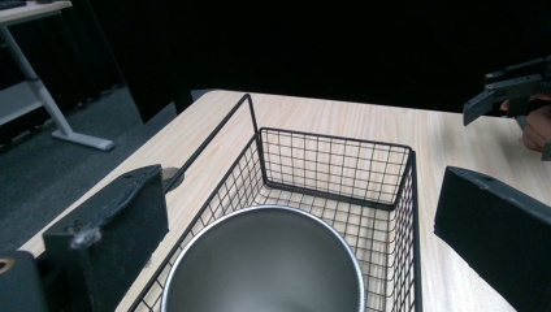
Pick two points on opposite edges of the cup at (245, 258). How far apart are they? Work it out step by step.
Physical size ≈ 8.1 cm
Edges: (178, 258), (355, 258)
Size in the image = 355 − 178 = 177 px
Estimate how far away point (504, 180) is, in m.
0.31
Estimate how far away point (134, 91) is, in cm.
138.7
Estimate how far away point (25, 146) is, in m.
1.79
